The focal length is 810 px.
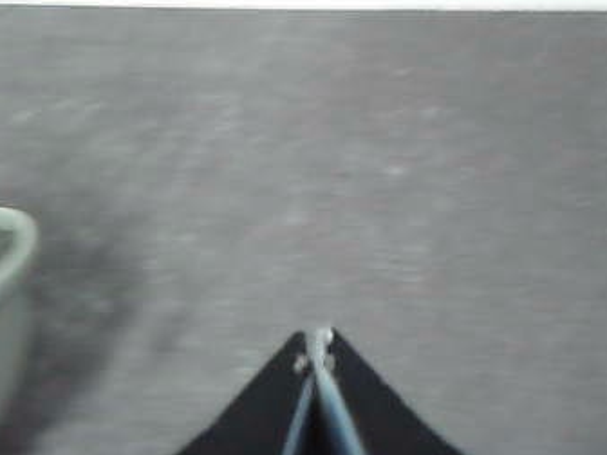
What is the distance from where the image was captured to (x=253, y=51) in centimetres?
75.1

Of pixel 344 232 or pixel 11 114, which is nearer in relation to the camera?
pixel 344 232

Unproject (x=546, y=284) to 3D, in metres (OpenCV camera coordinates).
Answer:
(0.145, 0.034, 0.486)

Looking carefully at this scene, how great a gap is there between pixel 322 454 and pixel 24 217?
298 millimetres

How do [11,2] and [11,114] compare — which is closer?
[11,114]

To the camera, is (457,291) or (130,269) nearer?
(457,291)

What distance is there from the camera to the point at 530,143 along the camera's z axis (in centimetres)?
59.9

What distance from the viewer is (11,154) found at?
648mm

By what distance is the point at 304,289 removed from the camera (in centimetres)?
50.2

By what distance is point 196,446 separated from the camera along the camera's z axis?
0.092 m

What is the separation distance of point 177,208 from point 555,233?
0.844 feet

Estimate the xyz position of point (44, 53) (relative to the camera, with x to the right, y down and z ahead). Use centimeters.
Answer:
(-24.8, -16.7, 77.9)

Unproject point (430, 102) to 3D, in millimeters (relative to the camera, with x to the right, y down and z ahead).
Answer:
(103, -102, 654)

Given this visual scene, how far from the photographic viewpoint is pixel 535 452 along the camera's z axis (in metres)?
0.400

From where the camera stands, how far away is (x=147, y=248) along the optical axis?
54.6 cm

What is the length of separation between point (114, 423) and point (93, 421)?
0.012 metres

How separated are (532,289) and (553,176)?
11.7cm

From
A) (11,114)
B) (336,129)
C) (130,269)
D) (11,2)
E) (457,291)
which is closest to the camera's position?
(457,291)

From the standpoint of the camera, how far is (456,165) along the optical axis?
23.06 inches

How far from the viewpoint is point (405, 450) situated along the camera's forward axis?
91 mm

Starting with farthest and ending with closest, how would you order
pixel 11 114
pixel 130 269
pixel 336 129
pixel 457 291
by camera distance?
pixel 11 114 → pixel 336 129 → pixel 130 269 → pixel 457 291

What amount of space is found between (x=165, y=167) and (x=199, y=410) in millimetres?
235

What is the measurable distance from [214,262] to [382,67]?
0.893 ft
